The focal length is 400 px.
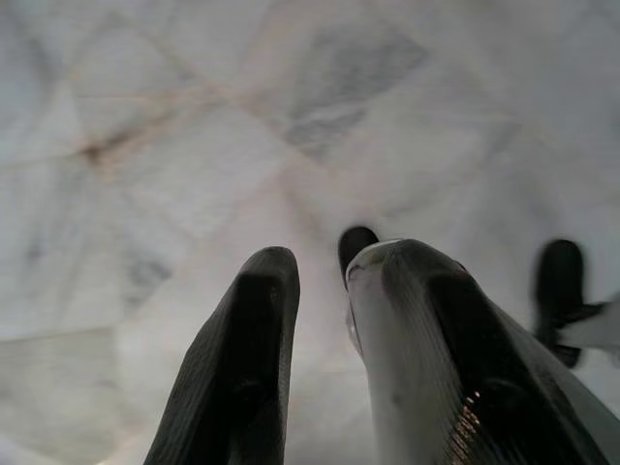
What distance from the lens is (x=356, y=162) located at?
64.1 cm

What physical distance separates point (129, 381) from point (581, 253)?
79.1 centimetres

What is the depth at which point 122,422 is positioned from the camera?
71.9 centimetres

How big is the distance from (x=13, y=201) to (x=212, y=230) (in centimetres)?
43.3

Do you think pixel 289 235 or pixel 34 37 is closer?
pixel 289 235

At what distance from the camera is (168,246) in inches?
26.78

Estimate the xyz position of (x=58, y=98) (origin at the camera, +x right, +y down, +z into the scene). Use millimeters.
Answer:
(-519, -272, 790)

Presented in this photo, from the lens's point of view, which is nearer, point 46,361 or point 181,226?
point 181,226

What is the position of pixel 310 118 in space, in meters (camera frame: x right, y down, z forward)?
(-0.007, -0.187, 0.648)

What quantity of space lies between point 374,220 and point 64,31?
75.3 centimetres

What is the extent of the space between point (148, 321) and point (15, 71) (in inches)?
23.94

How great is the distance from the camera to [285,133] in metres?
0.653

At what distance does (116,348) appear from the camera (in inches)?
27.95

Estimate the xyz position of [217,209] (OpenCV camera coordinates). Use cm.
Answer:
(-16.5, -3.8, 66.8)

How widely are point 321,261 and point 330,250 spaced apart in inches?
0.94

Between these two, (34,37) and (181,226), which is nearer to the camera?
(181,226)

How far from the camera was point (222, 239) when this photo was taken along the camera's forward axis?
669 millimetres

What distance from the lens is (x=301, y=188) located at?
0.653m

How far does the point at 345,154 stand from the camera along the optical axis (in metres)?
0.643

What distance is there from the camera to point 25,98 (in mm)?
806

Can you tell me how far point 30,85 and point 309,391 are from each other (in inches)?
32.52
